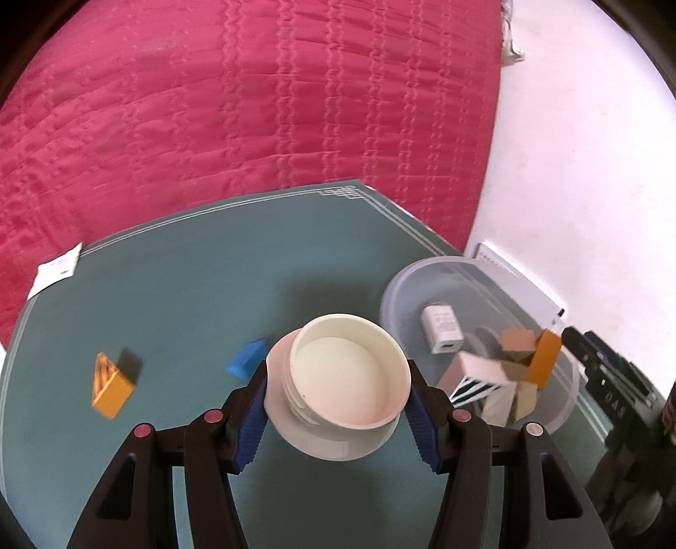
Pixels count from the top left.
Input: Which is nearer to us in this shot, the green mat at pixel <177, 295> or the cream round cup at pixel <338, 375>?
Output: The cream round cup
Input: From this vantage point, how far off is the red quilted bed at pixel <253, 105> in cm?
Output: 36.7 centimeters
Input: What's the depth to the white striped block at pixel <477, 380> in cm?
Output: 15.9 centimeters
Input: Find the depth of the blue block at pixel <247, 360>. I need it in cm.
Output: 19.1 centimeters
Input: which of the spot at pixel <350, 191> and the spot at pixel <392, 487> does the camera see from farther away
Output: The spot at pixel <350, 191>
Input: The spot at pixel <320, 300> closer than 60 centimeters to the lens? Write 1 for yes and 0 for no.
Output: 1
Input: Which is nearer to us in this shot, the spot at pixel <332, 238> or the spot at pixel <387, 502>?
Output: The spot at pixel <387, 502>
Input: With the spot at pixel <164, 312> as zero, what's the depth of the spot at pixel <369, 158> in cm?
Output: 29.9 centimeters
